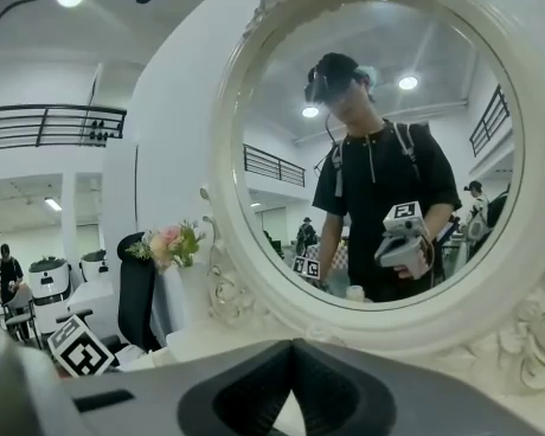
> Tell me whether pixel (183,354) is closer to the camera than pixel (136,170).
Yes.
> Tell me whether pixel (279,390) is closer to the camera than pixel (149,277).
Yes.
> Tell me whether pixel (415,328) is closer to the camera than pixel (354,288).
Yes.
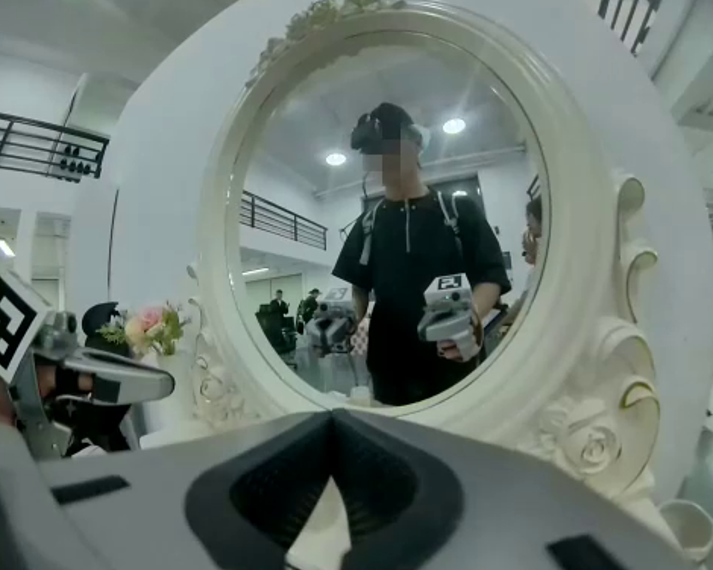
> Tell me whether pixel (169,437) is closer to the camera than pixel (410,419).
No.
> Tell me whether pixel (176,404) is closer to the camera than pixel (152,385).
No.
